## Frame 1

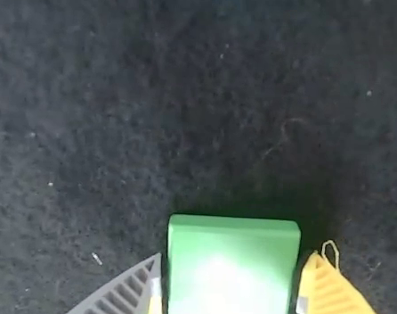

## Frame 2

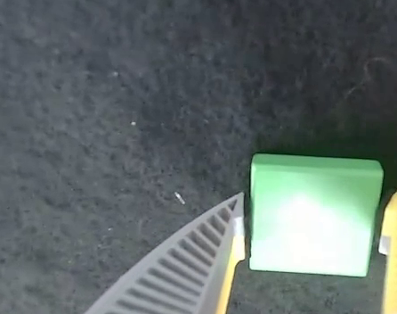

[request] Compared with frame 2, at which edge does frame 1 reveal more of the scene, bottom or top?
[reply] top
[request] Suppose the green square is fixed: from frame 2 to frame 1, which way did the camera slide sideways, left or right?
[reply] right
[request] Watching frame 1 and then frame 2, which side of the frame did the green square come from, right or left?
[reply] left
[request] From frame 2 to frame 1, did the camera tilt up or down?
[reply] up
